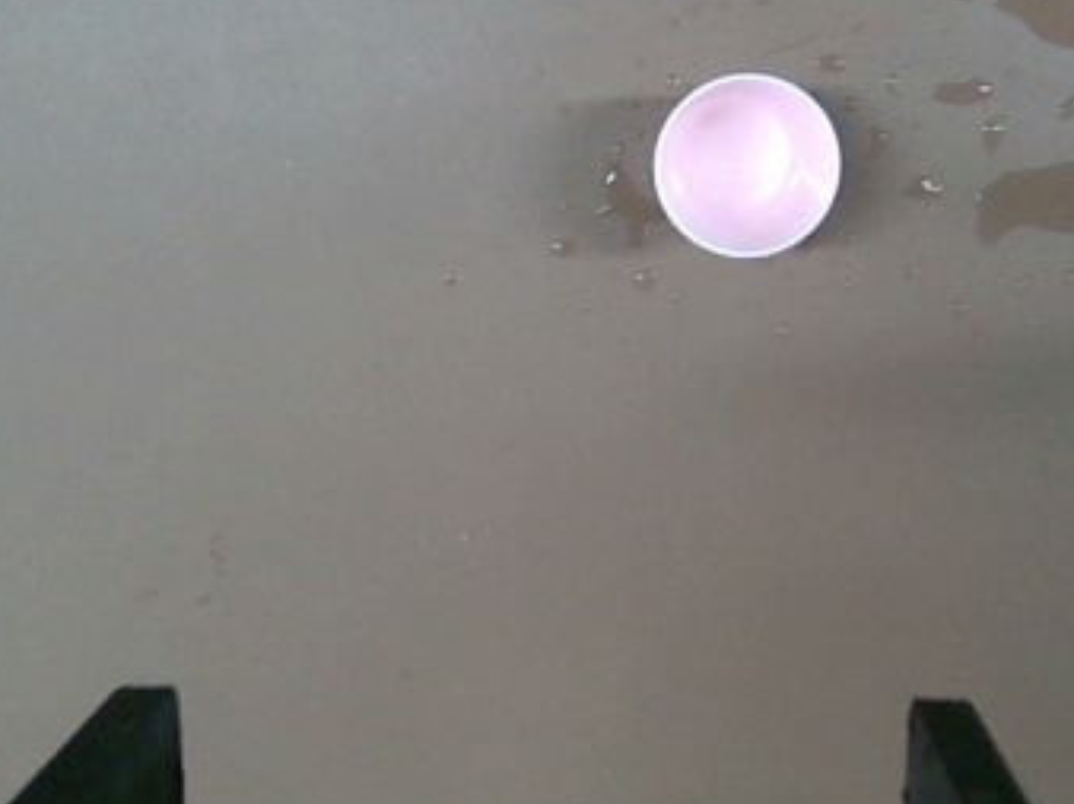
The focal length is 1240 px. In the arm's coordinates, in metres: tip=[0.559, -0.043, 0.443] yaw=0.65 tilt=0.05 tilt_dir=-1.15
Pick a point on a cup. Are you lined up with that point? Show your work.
Cup: pixel (748, 163)
Spot straight below the gripper: (616, 303)
Offset right in the image: about 0.060 m
Offset up in the image: about 0.070 m
Image right, in the arm's axes = (cos(yaw), sin(yaw)) = (cos(0.65), sin(0.65)) = (0.796, 0.605)
Image up, in the arm's axes = (-sin(yaw), cos(yaw)) = (-0.605, 0.796)
Move = offset right * image right + offset up * image up = 0.060 * (0.796, 0.605) + 0.070 * (-0.605, 0.796) = (0.005, 0.092) m
New position = tip + move = (0.559, -0.043) + (0.005, 0.092) = (0.564, 0.049) m
Distance to move = sqrt(0.005^2 + 0.092^2) = 0.092 m
Lined up (within 0.02 m)? 0.092 >= 0.02, so no
